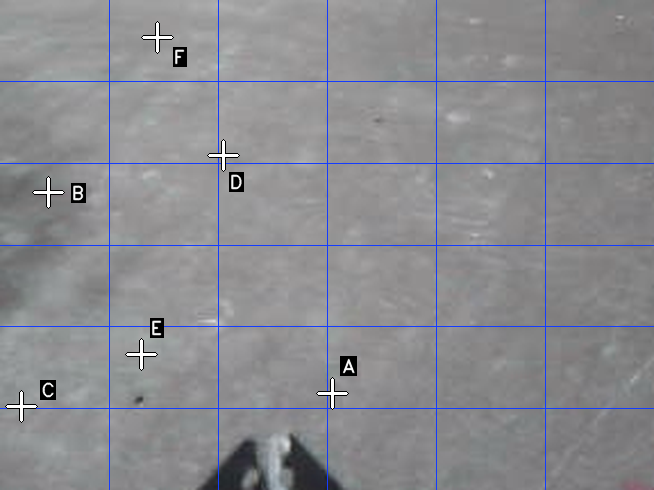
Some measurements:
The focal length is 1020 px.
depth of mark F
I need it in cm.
64.0 centimeters
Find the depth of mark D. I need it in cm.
49.5 centimeters
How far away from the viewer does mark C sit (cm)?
33.5 centimeters
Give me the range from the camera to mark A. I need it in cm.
33.7 centimeters
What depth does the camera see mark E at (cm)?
35.8 centimeters
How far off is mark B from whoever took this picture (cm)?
46.7 centimeters
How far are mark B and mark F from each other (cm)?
20.4 centimeters
